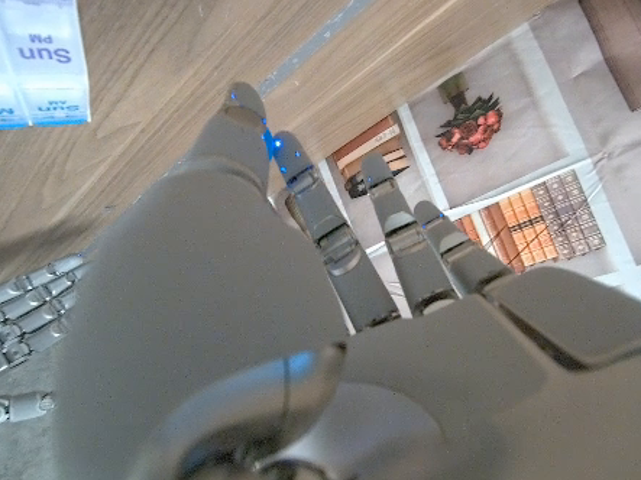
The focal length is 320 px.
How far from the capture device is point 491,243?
47.6 cm

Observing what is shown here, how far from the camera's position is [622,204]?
15.19 inches

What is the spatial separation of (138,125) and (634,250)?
585mm

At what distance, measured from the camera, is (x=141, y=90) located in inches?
10.43

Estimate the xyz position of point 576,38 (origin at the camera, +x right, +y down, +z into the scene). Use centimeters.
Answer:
(33.0, -23.9, 39.1)

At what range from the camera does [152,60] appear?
0.798 ft

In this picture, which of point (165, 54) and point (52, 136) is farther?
point (52, 136)

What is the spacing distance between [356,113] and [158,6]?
1.023 ft

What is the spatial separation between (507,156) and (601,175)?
11.5 centimetres

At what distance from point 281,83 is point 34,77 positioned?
19.4 cm

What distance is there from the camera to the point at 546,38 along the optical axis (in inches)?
16.08

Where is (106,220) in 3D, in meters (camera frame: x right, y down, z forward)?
(-0.282, -0.024, 0.454)

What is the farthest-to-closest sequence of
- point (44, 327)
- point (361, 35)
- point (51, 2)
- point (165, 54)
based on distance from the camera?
1. point (44, 327)
2. point (361, 35)
3. point (165, 54)
4. point (51, 2)

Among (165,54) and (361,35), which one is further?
(361,35)

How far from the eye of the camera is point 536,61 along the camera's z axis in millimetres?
418

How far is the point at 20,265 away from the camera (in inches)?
18.49

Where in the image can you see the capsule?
(269, 146)

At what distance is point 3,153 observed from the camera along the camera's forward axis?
270 millimetres
